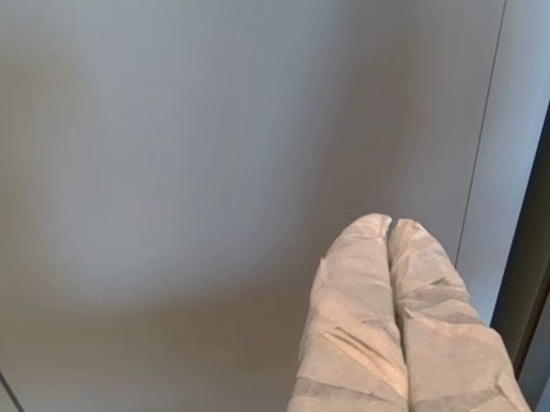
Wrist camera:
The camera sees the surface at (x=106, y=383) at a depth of 63.8 cm.
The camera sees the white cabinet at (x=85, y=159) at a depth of 48.7 cm.
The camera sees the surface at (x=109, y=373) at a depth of 63.1 cm.
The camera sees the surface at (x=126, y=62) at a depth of 45.4 cm.
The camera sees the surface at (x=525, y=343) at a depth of 79.6 cm.
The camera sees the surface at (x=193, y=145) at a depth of 50.8 cm.
